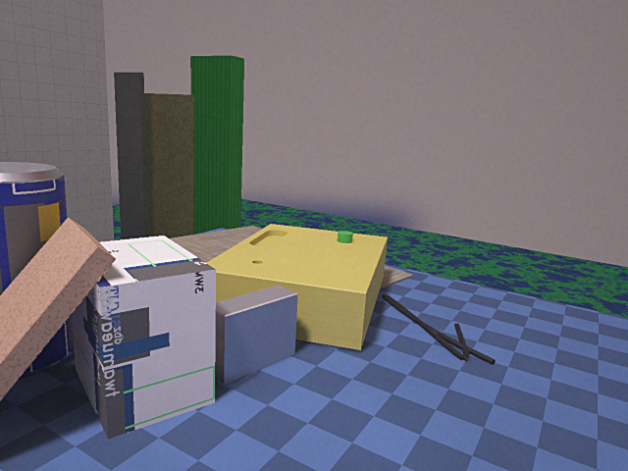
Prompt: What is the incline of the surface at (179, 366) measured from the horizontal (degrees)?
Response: 90°

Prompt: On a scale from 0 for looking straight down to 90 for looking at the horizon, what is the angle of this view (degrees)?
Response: 76°

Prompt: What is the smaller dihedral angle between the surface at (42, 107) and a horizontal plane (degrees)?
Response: 90°

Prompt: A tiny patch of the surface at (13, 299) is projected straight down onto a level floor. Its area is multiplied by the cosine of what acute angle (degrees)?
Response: 49°

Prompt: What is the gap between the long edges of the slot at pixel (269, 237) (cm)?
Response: 2 cm

